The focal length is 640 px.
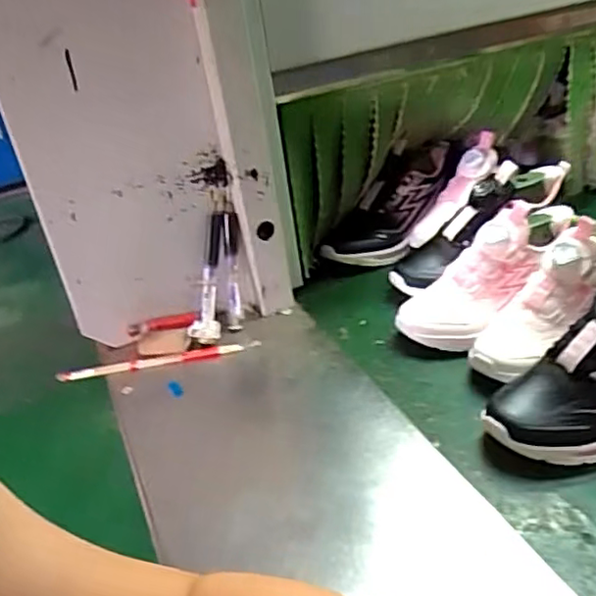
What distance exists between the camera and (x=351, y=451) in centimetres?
53.8

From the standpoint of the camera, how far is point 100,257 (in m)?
0.684

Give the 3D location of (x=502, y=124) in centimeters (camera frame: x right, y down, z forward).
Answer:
(28.3, -24.0, 88.1)

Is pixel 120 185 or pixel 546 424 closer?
pixel 546 424

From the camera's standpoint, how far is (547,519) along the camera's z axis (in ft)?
1.619

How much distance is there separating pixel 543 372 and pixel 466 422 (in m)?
0.086

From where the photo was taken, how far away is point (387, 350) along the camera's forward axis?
0.709 m

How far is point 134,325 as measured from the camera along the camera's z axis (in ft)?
2.346

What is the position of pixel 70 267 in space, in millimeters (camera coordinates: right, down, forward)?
(-244, -33, 680)

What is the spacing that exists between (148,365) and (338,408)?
0.747 feet

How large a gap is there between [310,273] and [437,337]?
216 mm

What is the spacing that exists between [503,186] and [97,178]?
45.7 centimetres

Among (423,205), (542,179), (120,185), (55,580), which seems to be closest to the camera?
(55,580)

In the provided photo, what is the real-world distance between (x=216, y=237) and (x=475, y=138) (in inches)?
15.59

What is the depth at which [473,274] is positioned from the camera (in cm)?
68.4

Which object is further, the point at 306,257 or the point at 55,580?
the point at 306,257

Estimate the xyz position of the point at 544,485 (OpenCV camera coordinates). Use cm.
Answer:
(20.2, 15.4, 52.2)

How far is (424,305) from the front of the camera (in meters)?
0.701

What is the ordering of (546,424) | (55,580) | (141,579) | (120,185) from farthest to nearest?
(120,185)
(546,424)
(141,579)
(55,580)

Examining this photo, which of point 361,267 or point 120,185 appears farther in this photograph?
point 361,267

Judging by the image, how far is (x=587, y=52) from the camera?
802 millimetres

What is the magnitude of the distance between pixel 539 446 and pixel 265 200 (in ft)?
1.211

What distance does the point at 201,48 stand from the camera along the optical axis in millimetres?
625
